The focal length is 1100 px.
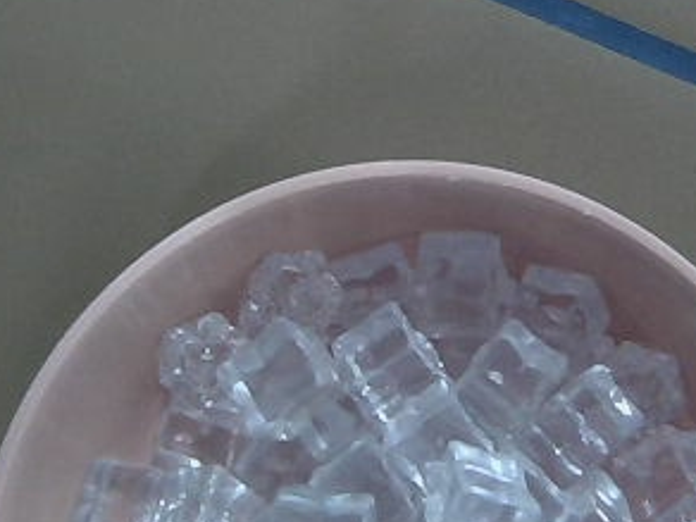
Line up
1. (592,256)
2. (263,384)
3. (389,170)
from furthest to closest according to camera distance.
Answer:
(263,384) → (592,256) → (389,170)

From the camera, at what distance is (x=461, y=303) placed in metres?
0.30

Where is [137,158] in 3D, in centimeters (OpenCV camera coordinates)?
(-6.8, -3.4, 36.4)

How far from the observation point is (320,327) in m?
0.30

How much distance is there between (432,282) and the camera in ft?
1.00

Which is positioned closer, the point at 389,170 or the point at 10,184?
the point at 389,170

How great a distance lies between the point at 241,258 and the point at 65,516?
0.266ft

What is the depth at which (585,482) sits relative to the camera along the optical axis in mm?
297

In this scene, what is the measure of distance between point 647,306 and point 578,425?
3.8cm

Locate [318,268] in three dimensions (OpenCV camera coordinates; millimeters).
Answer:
(-8, 2, 310)

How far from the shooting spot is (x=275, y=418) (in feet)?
0.99

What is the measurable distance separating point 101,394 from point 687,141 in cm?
19.7

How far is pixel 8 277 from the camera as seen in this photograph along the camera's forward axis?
1.203ft

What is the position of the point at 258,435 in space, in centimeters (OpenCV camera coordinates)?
(-2.4, 4.7, 30.2)

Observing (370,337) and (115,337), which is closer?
(115,337)

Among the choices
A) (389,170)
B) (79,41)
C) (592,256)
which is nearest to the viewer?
(389,170)

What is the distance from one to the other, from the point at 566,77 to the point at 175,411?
6.34 inches

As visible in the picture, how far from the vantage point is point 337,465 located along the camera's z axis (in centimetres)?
29.9

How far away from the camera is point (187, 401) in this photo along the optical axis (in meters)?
0.31

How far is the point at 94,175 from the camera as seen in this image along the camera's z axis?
0.36 meters

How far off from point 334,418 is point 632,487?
8.3 centimetres

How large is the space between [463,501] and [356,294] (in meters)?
0.06

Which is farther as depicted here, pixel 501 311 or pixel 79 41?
pixel 79 41
